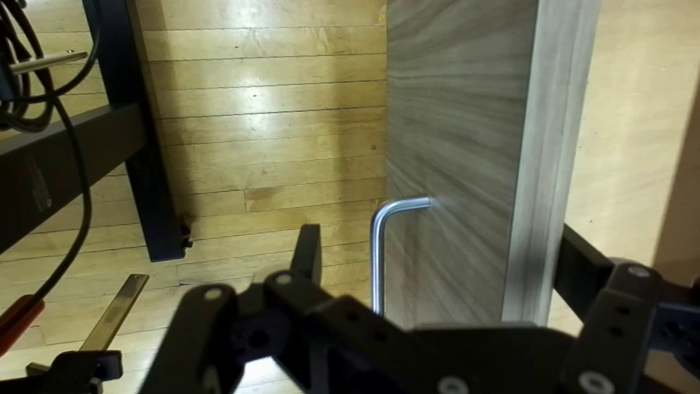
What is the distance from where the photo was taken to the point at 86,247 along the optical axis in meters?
0.899

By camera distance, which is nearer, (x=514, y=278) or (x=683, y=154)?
(x=514, y=278)

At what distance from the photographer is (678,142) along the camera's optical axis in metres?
0.267

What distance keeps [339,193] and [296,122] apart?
202 mm

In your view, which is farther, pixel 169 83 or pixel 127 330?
pixel 127 330

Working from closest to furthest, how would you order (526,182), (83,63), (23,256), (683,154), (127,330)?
(526,182) < (683,154) < (83,63) < (23,256) < (127,330)

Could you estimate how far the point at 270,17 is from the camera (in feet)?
2.716

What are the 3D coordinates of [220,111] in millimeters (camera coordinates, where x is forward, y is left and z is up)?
(867, 285, 185)

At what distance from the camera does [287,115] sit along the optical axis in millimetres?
900

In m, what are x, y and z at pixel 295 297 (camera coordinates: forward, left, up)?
(0.107, 0.015, -0.027)

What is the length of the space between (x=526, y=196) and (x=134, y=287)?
1.230 feet

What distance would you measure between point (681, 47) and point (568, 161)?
7.46 inches

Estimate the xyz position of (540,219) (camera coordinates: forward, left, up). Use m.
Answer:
(0.137, -0.064, -0.008)

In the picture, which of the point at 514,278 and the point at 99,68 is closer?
the point at 514,278

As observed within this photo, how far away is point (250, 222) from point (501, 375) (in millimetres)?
924

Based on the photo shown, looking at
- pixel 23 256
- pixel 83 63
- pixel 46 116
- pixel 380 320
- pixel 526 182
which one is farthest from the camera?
pixel 23 256

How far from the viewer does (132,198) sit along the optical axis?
886 millimetres

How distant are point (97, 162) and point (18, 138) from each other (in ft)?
0.380

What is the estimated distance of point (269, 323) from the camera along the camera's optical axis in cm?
11.5

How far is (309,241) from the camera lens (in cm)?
14.0

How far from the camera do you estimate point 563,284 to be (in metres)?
0.142

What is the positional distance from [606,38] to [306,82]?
0.717m

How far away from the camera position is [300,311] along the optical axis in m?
0.100
